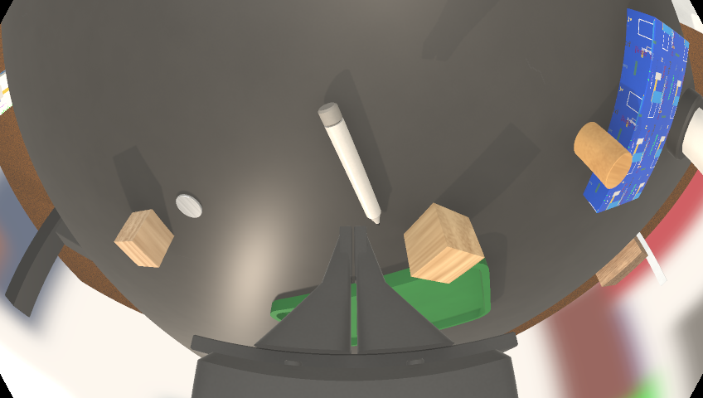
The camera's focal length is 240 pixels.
Figure out whether the cylinder at [603, 154] or the coin at [189, 206] is nearer the camera. Answer in a sentence. Answer: Comparing how far the coin at [189, 206] and the cylinder at [603, 154] are from the camera, the nearer is the cylinder.
What's the distance between the pen at [350, 158] and the coin at [189, 206] (centimeters)? Round it. Answer in a sentence. Answer: Measured in 3D, the distance from the pen at [350, 158] to the coin at [189, 206] is 13 centimeters.
Along the viewing direction, how far away is the point at [268, 267] (centimeters)? Round it. Answer in a sentence. Answer: The point at [268, 267] appears at a camera distance of 21 centimeters.
Need to know if the point at [115, 251] is further from the camera than the pen at [350, 158]. Answer: yes
